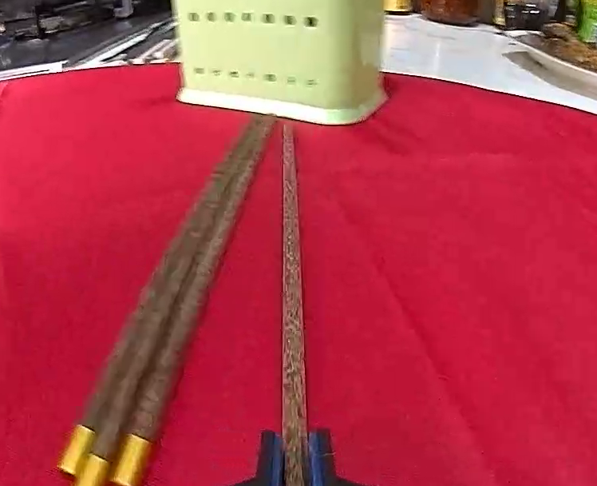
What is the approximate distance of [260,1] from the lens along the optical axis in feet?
0.927

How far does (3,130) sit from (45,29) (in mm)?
368

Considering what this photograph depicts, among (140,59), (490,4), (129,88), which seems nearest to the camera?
(129,88)

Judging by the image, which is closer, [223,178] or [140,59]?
[223,178]

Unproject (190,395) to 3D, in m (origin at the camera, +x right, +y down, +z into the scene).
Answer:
(-0.034, 0.046, 0.144)

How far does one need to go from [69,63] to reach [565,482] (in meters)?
0.574

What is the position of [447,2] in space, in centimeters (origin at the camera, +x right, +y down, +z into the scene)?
(22.0, -37.0, 65.9)

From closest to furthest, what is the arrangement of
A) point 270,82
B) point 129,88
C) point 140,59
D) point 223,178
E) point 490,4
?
point 223,178 < point 270,82 < point 129,88 < point 140,59 < point 490,4

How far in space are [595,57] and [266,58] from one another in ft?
1.363

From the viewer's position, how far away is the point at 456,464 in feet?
0.407

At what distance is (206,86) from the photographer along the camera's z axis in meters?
0.340

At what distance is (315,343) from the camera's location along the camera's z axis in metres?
0.161

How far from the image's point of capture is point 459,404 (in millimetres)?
141

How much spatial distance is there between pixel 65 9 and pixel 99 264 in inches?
23.73

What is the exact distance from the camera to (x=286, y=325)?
0.541 ft

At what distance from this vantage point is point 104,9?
643 mm

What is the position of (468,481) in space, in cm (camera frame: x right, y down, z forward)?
(4.8, 6.5, 11.9)

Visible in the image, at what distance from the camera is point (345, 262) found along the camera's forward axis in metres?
0.196

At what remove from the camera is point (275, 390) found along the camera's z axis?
0.146 metres

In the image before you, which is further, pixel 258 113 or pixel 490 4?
pixel 490 4

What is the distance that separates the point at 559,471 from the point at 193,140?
0.845 feet

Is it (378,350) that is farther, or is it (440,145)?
(440,145)
